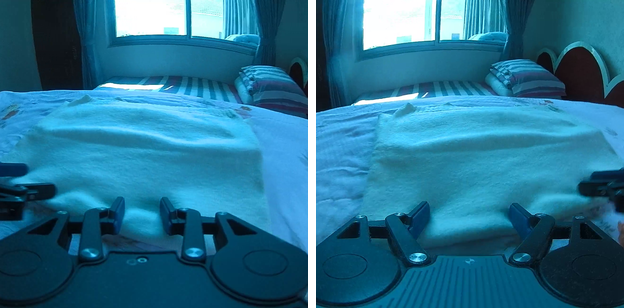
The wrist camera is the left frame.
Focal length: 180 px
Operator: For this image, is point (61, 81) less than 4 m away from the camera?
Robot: Yes
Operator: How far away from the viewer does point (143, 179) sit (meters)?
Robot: 0.159 m
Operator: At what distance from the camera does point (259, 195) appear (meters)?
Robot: 0.157 m
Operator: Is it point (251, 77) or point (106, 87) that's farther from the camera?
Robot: Point (106, 87)
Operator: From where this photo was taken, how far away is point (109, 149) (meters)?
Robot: 0.194 m
